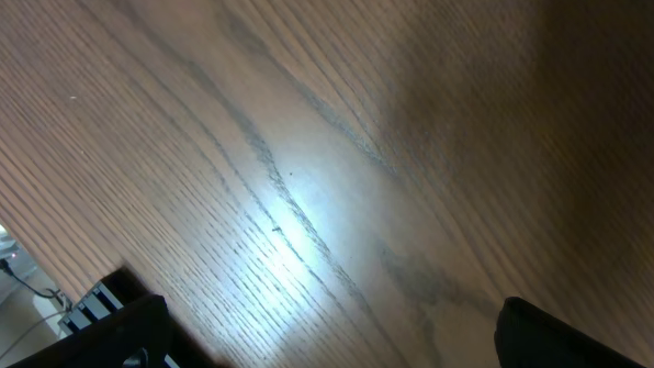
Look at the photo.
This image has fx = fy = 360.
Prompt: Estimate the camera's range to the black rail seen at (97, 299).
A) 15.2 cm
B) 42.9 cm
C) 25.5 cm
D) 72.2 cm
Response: C) 25.5 cm

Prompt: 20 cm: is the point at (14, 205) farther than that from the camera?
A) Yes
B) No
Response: A) Yes

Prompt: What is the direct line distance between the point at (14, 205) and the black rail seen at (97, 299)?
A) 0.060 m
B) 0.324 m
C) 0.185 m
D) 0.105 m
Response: D) 0.105 m

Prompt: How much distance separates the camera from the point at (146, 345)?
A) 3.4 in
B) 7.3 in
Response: A) 3.4 in

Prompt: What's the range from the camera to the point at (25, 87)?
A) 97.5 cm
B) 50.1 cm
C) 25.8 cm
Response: C) 25.8 cm

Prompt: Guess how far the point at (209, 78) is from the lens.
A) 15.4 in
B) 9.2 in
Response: B) 9.2 in

